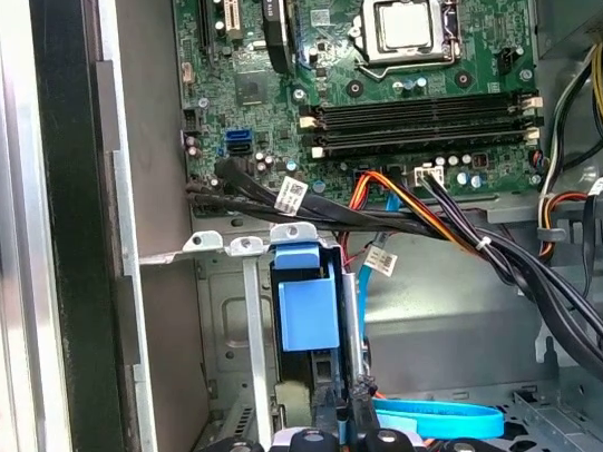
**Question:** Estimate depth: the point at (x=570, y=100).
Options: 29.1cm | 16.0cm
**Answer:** 29.1cm

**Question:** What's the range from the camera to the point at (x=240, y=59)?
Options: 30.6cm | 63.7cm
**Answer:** 30.6cm

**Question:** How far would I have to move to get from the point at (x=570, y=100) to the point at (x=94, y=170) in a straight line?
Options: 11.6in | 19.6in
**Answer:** 11.6in

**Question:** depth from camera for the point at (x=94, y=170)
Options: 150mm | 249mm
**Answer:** 150mm

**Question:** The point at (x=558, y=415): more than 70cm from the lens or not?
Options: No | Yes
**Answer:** No

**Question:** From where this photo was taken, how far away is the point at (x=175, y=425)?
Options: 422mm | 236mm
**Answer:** 236mm

